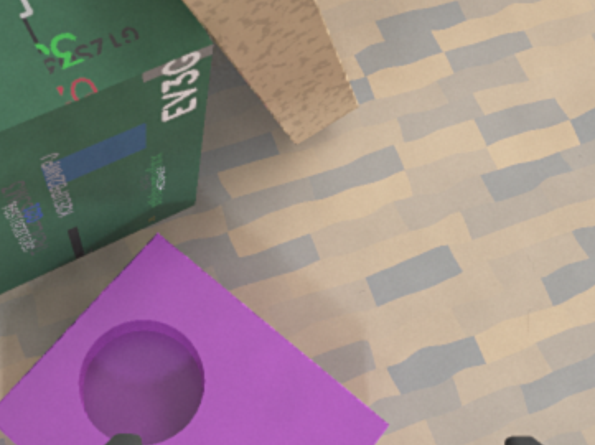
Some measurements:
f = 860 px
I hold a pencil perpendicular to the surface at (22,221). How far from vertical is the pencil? 90°
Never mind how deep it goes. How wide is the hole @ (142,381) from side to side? 30 millimeters
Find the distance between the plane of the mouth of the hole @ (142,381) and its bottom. 13 millimeters
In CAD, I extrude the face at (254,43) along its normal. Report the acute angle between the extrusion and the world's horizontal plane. 0°
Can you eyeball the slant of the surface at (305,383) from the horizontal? 0°
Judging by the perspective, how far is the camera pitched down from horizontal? 69°
